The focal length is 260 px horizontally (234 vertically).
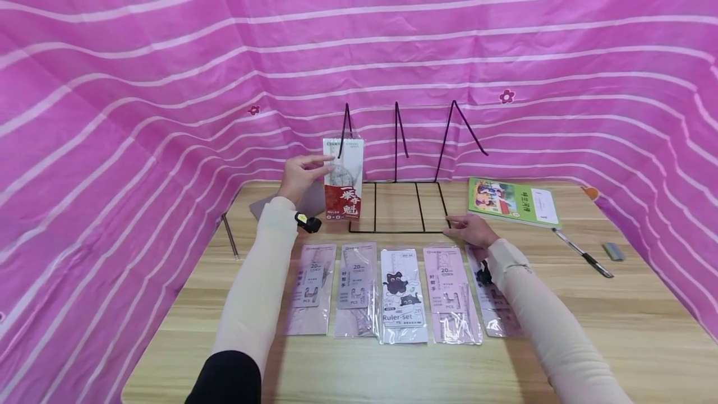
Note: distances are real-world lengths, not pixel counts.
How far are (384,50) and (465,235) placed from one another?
0.459m

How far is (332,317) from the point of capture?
50.3 centimetres

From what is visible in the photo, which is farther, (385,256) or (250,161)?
(250,161)

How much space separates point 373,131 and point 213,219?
0.485 m

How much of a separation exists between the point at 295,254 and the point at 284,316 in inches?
6.04

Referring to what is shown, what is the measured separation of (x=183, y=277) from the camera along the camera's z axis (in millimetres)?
570

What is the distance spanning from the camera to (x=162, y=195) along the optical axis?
0.508m

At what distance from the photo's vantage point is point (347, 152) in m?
0.535

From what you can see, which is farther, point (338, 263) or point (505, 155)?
point (505, 155)

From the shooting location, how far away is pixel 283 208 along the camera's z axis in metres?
0.456

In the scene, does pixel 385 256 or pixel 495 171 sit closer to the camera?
pixel 385 256

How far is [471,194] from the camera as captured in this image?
720 millimetres

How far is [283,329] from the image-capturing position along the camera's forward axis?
0.491 m

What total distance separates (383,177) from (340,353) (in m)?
0.508

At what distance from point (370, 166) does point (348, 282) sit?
0.367m

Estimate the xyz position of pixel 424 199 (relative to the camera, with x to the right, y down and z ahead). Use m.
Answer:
(0.172, -0.009, 0.737)

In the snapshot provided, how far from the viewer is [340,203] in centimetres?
58.9

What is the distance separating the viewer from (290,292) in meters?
0.538

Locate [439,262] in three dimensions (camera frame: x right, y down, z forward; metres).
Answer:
(0.169, 0.149, 0.581)

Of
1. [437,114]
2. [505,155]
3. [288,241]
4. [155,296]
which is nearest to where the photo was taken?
[288,241]

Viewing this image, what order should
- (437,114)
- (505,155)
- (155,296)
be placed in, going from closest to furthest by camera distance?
(155,296), (437,114), (505,155)

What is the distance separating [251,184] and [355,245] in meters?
0.430

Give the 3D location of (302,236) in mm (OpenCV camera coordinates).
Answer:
(-151, 96, 654)
